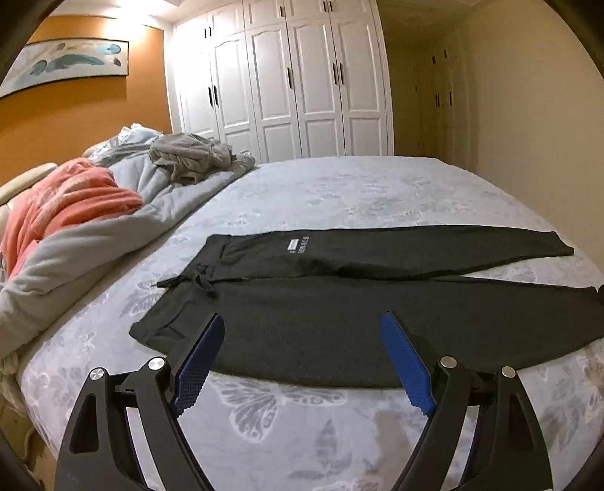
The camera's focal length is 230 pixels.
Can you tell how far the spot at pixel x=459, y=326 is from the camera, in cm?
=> Depth: 23.0 centimetres.
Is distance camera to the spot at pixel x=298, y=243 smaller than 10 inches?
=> No
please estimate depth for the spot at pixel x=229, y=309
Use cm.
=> I'd say 30.9 centimetres.
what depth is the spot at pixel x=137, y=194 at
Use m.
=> Its depth is about 0.637 metres.
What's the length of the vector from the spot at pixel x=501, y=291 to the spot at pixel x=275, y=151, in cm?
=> 214.5 centimetres or so.
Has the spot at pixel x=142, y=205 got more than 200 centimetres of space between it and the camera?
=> No
